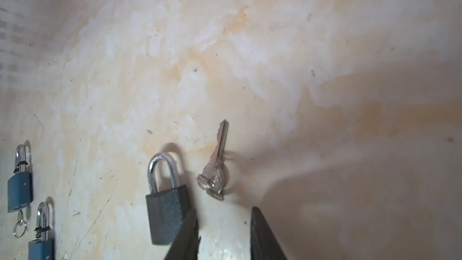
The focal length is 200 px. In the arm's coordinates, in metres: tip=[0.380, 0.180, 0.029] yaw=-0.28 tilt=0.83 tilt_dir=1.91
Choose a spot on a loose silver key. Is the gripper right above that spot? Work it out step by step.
Loose silver key: at (214, 171)
Where the gripper would land: (236, 212)
Offset right in the picture ≈ -0.013 m
Offset up in the picture ≈ 0.019 m
Picture right, in the arm's axes = (cos(yaw), sin(yaw)) = (cos(-0.28), sin(-0.28)) = (0.961, -0.276)
Picture up, in the arm's axes = (-sin(yaw), cos(yaw)) = (0.276, 0.961)
Move = offset right × picture right + offset up × picture up = -0.013 × (0.961, -0.276) + 0.019 × (0.276, 0.961) = (-0.007, 0.022) m
Target = tip + move = (0.380, 0.180) + (-0.007, 0.022) = (0.373, 0.202) m
Distance to move = √((-0.007)² + 0.022²) = 0.023 m
Lined up (within 0.02 m)? 0.023 ≥ 0.02, so no
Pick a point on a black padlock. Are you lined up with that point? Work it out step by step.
Black padlock: at (167, 212)
Where the gripper would land: (236, 212)
Offset right in the picture ≈ -0.040 m
Offset up in the picture ≈ -0.003 m
Picture right, in the arm's axes = (cos(yaw), sin(yaw)) = (cos(-0.28), sin(-0.28)) = (0.961, -0.276)
Picture up, in the arm's axes = (-sin(yaw), cos(yaw)) = (0.276, 0.961)
Move = offset right × picture right + offset up × picture up = -0.040 × (0.961, -0.276) + (-0.003) × (0.276, 0.961) = (-0.039, 0.008) m
Target = tip + move = (0.380, 0.180) + (-0.039, 0.008) = (0.341, 0.188) m
Distance to move = √((-0.039)² + 0.008²) = 0.040 m
Lined up (within 0.02 m)? 0.040 ≥ 0.02, so no
